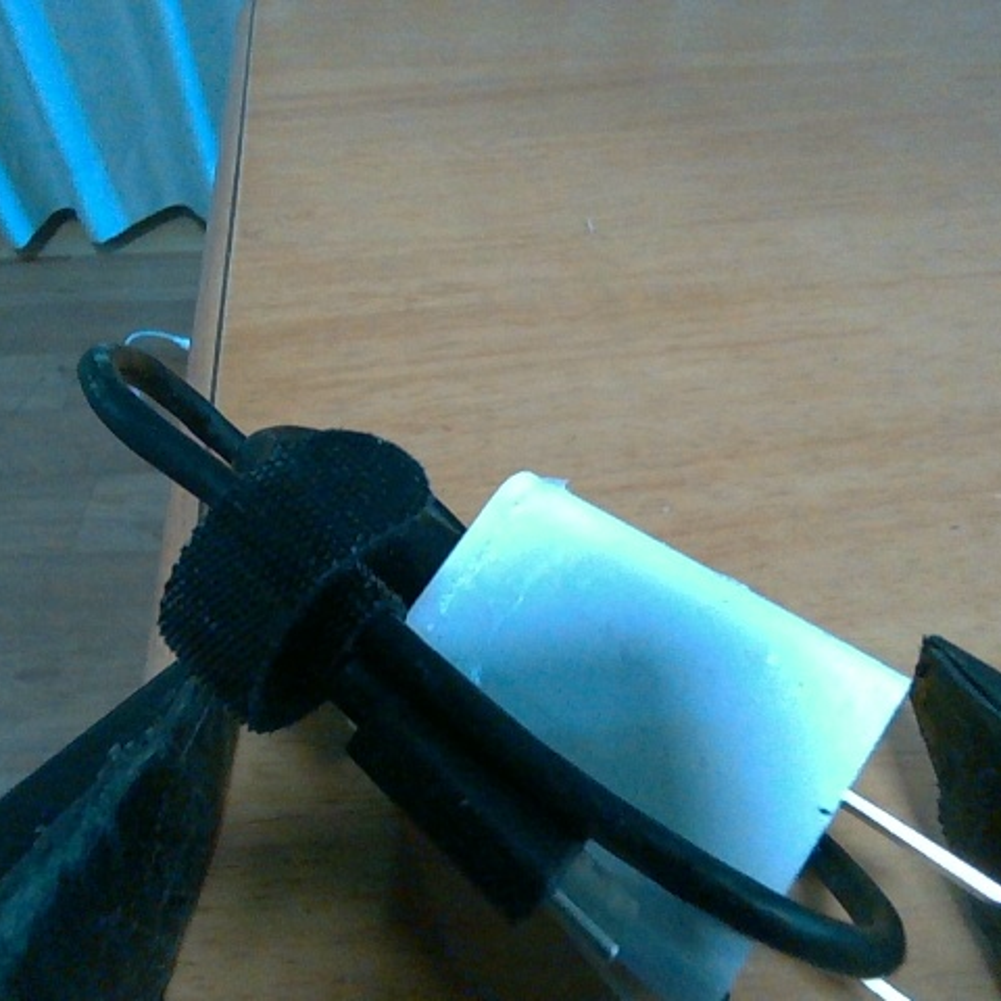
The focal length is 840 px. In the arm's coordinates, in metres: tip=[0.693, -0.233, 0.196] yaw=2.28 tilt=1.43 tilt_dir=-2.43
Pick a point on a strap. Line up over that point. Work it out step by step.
Strap: pixel (282, 574)
Spot straight below the gripper: (553, 687)
Error right in the image ≈ -0.026 m
Error up in the image ≈ -0.017 m (measured parallel to the ground, though from here the point appears above the landing spot)
Image right, in the arm's axes = (cos(yaw), sin(yaw)) = (cos(2.28), sin(2.28)) = (-0.651, 0.759)
Image up, in the arm's axes = (-sin(yaw), cos(yaw)) = (-0.759, -0.651)
Move = error right × image right + error up × image up = -0.026 × (-0.651, 0.759) + (-0.017) × (-0.759, -0.651) = (0.030, -0.009) m
New position = tip + move = (0.693, -0.233) + (0.030, -0.009) = (0.723, -0.242) m
Length of the move = √(0.030² + (-0.009)²) = 0.031 m
Lined up before the move (within 0.02 m)? 0.031 ≥ 0.02, so no
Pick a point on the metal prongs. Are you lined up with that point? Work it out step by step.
Metal prongs: pixel (943, 866)
Spot straight below the gripper: (553, 687)
Error right in the image ≈ 0.039 m
Error up in the image ≈ -0.022 m
Image right, in the arm's axes = (cos(yaw), sin(yaw)) = (cos(2.28), sin(2.28)) = (-0.651, 0.759)
Image up, in the arm's axes = (-sin(yaw), cos(yaw)) = (-0.759, -0.651)
Move = error right × image right + error up × image up = 0.039 × (-0.651, 0.759) + (-0.022) × (-0.759, -0.651) = (-0.009, 0.044) m
New position = tip + move = (0.693, -0.233) + (-0.009, 0.044) = (0.684, -0.189) m
Length of the move = √((-0.009)² + 0.044²) = 0.045 m
Lined up (within 0.02 m)? 0.045 ≥ 0.02, so no
